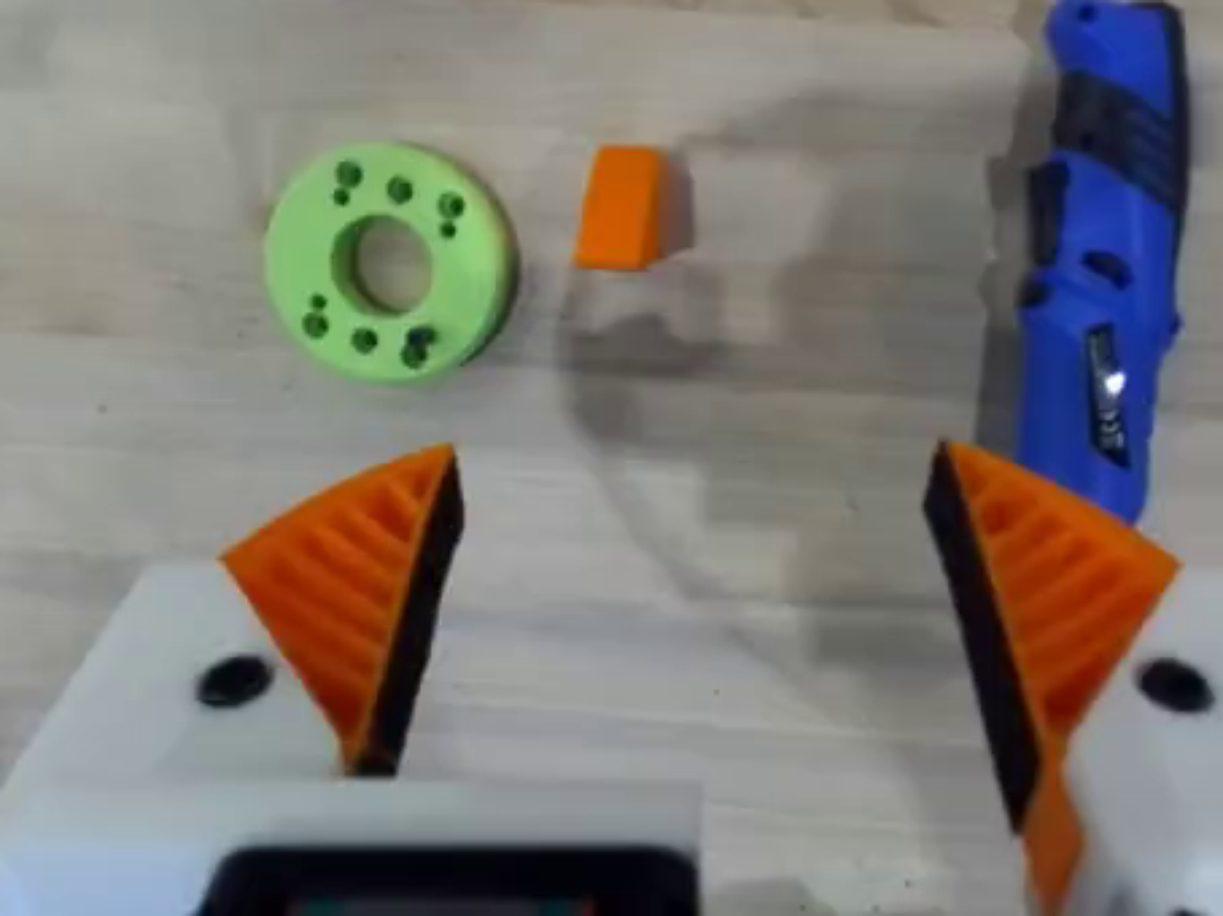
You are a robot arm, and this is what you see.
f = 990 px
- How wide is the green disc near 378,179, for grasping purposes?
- Close to 9.0 cm.
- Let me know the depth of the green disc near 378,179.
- 35.5 cm or so.
